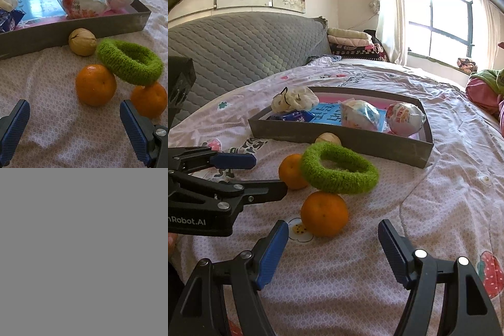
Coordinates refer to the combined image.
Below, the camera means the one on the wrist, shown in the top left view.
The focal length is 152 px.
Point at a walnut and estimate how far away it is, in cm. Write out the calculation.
Pixel: (82, 42)
Edge pixels: (78, 55), (86, 29)
Size in pixels = √((86 − 78)² + (55 − 29)²) = 27 px
True size ≈ 3.1 cm
Depth = focal length × true size ÷ size in pixels = 152 × 3.1 ÷ 27 = 17.5 cm
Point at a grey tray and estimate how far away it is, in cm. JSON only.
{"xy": [39, 43], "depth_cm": 17.0}
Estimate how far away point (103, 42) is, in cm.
14.7
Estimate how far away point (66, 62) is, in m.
0.166
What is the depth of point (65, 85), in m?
0.147
